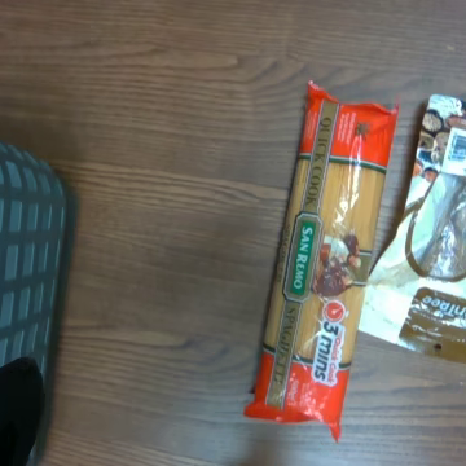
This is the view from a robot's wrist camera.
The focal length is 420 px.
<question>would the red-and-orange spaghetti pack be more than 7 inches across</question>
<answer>no</answer>
